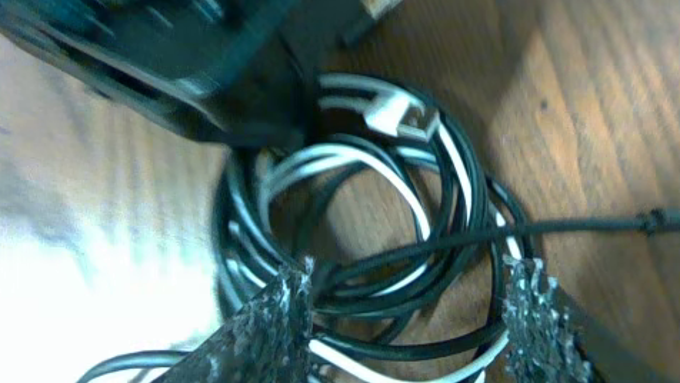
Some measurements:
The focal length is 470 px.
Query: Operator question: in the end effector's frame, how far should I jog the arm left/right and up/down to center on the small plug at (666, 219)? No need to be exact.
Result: The sideways and vertical offset from the gripper's axis to the small plug at (666, 219) is 11 centimetres to the right and 4 centimetres down.
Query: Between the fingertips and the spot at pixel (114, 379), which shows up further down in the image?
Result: In the image, the spot at pixel (114, 379) appears further down.
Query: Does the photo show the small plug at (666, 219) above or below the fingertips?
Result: In the photo, the small plug at (666, 219) is above the fingertips.
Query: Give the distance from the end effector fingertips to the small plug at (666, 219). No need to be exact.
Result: From the fingertips, the distance to the small plug at (666, 219) comes to 15 centimetres.
